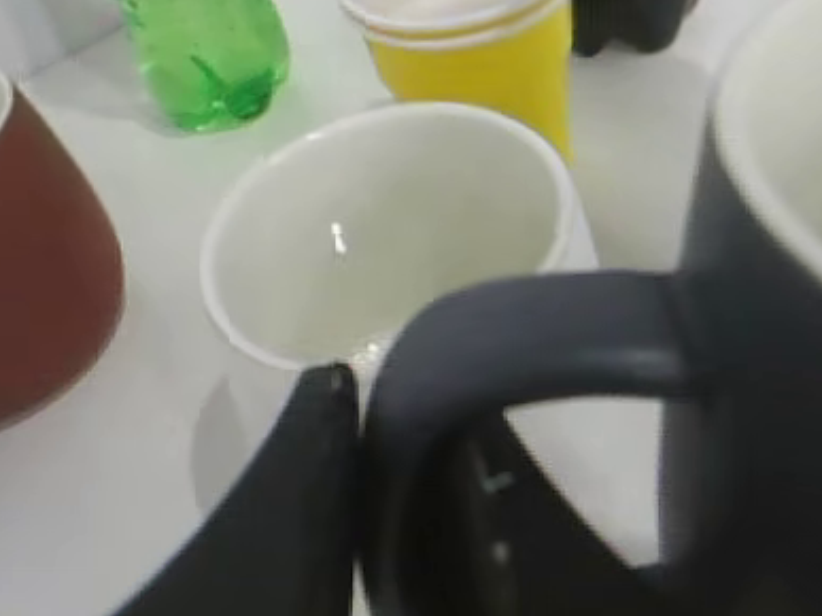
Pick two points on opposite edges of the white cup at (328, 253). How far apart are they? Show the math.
Real size ≈ 8.0 cm
Edge pixels: (209, 314), (547, 143)
Size in pixels = √((547 − 209)² + (314 − 143)²) = 379 px
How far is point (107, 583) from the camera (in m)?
0.264
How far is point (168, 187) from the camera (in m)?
0.392
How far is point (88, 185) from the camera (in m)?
0.329
